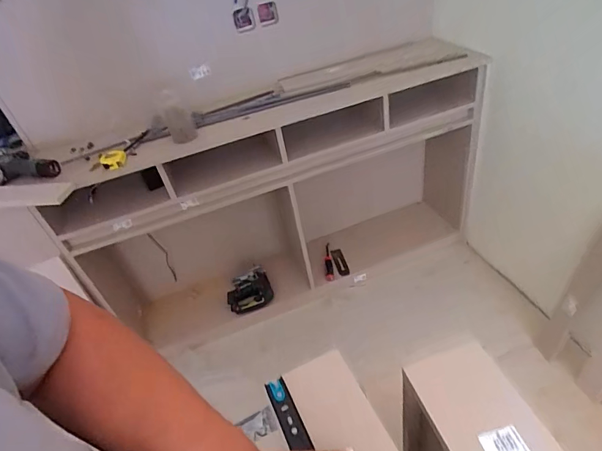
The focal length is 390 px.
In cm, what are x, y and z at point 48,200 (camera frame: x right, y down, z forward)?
(-74.5, -7.5, 116.3)

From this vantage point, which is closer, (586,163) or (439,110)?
(439,110)

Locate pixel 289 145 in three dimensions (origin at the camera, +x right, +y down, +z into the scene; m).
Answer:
(-0.039, -0.276, 1.353)

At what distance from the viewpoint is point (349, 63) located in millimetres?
1452

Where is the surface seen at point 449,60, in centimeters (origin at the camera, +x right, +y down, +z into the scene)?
(54.8, -61.2, 145.9)

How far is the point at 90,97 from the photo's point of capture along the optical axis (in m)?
1.229

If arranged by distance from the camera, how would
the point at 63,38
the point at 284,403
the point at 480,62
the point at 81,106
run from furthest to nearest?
1. the point at 480,62
2. the point at 81,106
3. the point at 63,38
4. the point at 284,403

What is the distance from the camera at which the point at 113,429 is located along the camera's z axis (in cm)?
35.5

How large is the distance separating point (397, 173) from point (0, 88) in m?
1.474

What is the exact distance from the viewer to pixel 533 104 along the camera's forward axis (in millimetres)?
1640

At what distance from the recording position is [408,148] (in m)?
1.539

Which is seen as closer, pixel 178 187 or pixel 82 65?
pixel 82 65

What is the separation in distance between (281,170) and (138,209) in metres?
0.499

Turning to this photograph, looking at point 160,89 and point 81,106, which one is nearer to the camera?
point 160,89

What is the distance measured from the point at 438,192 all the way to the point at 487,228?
0.290 meters

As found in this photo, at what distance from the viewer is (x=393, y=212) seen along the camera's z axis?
1.974m

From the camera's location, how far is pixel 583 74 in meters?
1.566

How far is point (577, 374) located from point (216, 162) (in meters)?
1.440

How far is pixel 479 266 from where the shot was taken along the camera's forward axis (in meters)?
1.853

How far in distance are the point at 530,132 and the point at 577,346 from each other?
88.5 cm

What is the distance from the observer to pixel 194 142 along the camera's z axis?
4.002 feet

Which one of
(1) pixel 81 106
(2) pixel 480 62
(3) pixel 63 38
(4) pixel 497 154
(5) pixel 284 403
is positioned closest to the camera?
(5) pixel 284 403

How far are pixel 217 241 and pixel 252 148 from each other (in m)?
0.646
